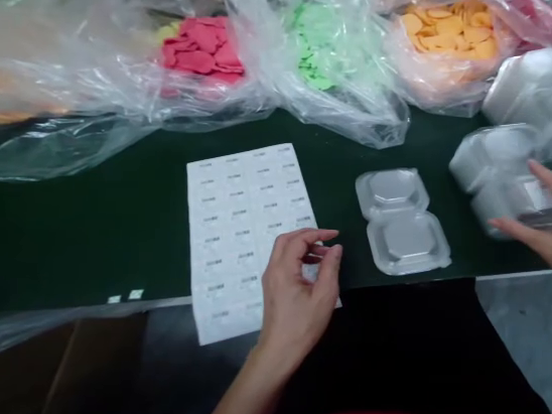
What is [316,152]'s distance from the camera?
1.742 ft

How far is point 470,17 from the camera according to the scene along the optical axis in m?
0.506

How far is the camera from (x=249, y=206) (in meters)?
0.500

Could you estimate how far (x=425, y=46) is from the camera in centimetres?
51.2

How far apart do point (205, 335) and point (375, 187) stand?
0.300 meters

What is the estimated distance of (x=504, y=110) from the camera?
0.408m

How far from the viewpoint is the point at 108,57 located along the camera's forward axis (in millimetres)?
559

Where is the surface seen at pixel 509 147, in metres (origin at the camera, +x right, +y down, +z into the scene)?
(0.271, -0.087, 0.314)

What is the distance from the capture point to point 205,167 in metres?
0.554

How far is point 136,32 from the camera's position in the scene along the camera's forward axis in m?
0.602

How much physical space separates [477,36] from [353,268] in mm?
637

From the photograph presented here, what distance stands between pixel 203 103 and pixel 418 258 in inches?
17.48

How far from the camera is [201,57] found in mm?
624

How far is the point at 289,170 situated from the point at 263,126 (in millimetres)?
138

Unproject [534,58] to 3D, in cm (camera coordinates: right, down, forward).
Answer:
(33.7, -26.0, 31.7)

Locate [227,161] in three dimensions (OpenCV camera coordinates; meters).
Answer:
(-0.073, -0.096, 0.545)

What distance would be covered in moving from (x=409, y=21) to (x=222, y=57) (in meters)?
0.408
